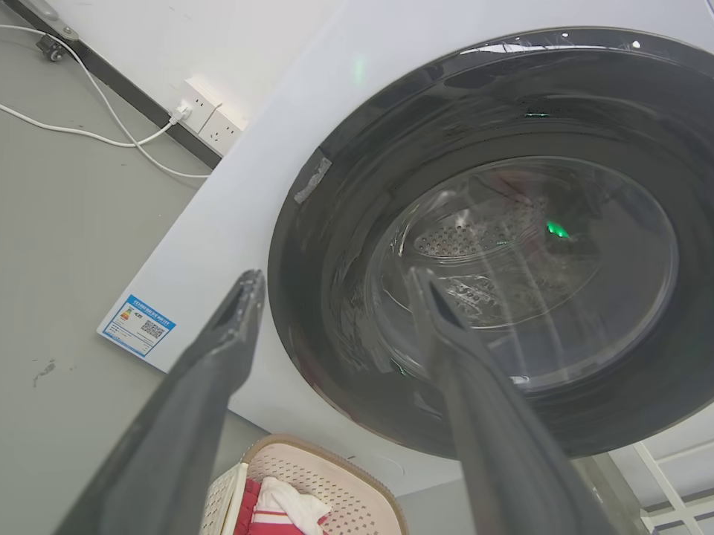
proximity winner point <630, 394> vs point <13, 183>: point <630, 394>
point <608, 129> depth estimate: 27.5 cm
Distance (point <25, 96>, point <535, 229>): 102.6 cm
distance point <13, 183> to point <630, 394>: 98.1 cm
point <445, 140> camera distance: 29.0 cm
more remote of point <25, 96> and point <701, 105>: point <25, 96>
